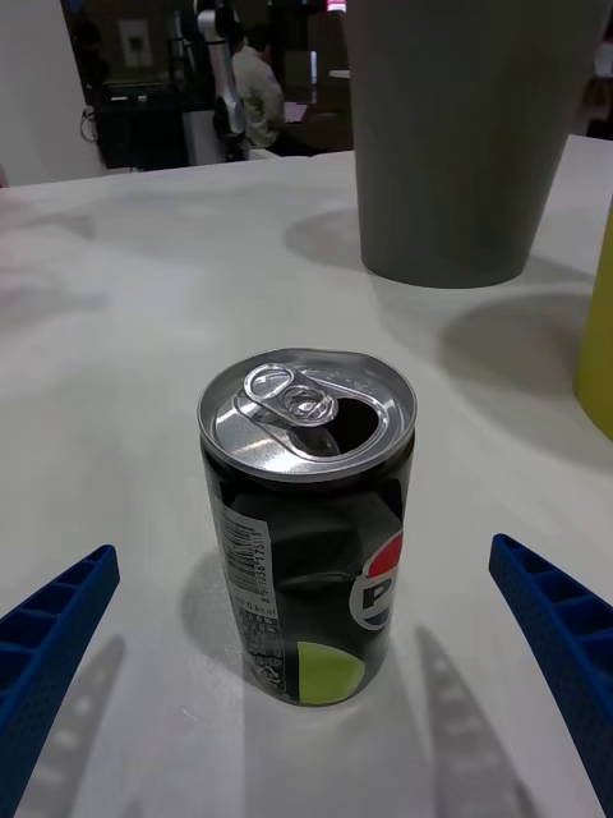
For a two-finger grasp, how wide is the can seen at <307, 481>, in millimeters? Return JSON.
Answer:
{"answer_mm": 45}
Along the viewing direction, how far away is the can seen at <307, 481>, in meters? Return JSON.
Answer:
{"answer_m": 0.100}
